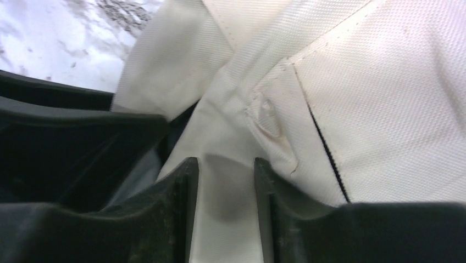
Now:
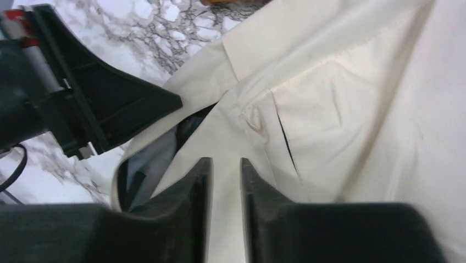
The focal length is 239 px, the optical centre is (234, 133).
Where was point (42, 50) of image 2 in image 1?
moved
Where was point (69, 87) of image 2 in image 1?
moved
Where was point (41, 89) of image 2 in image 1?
moved
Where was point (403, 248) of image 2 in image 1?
on the gripper
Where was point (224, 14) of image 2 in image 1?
out of view
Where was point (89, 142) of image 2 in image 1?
moved
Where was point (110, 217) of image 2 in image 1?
on the gripper
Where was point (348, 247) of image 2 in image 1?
on the gripper
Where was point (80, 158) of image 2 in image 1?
moved
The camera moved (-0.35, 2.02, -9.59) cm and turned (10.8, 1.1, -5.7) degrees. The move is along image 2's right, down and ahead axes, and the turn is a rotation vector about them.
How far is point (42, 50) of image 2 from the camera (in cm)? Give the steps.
Same point in image 1: it moved, so can't triangulate
Depth by eye ≈ 14.3 cm
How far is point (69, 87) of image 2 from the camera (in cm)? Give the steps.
Same point in image 1: it moved, so can't triangulate
Depth by eye ≈ 15.8 cm
